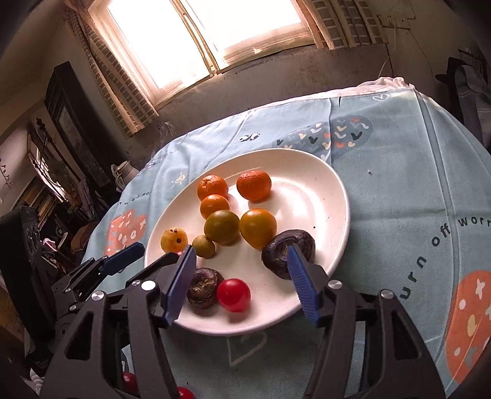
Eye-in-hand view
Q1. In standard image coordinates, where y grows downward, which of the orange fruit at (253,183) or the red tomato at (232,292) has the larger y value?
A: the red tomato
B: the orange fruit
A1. A: the red tomato

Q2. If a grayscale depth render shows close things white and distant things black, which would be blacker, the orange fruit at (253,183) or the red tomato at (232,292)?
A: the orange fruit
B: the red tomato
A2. A: the orange fruit

